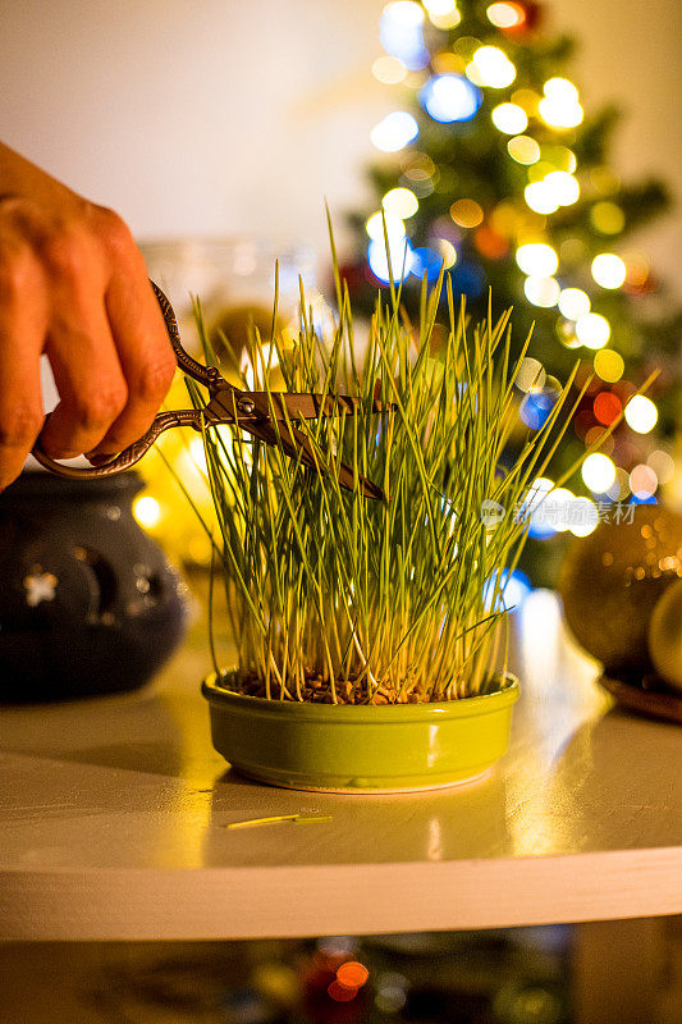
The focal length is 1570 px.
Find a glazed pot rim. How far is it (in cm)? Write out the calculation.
Position in the image: (365, 711)
Endpoints: (204, 695), (513, 703)
Span in the image = sqrt((513 - 204)^2 + (703 - 695)^2) = 309 px
True span ≈ 14.3 cm
Distance from the camera = focal length * true span / span in the image = 1570 * 14.3 / 309 = 72.7 cm
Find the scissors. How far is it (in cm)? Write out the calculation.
Position in the image: (239, 415)
Endpoints: (37, 440), (385, 410)
Span in the image = sqrt((385 - 37)^2 + (440 - 410)^2) = 349 px
True span ≈ 15.7 cm
Distance from the camera = focal length * true span / span in the image = 1570 * 15.7 / 349 = 70.6 cm
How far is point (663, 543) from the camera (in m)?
0.917
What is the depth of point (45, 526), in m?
0.953
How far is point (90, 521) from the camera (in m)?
0.964
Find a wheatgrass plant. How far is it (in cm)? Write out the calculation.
Position in the image: (361, 549)
Endpoints: (319, 699), (449, 280)
Span in the image = sqrt((449 - 319)^2 + (699 - 280)^2) = 439 px
True span ≈ 21.1 cm
Distance from the camera = focal length * true span / span in the image = 1570 * 21.1 / 439 = 75.5 cm
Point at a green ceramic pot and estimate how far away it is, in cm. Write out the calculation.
Position in the image: (361, 739)
Endpoints: (213, 739), (507, 741)
Span in the image = sqrt((507 - 213)^2 + (741 - 739)^2) = 294 px
True span ≈ 13.6 cm
Distance from the camera = focal length * true span / span in the image = 1570 * 13.6 / 294 = 72.6 cm
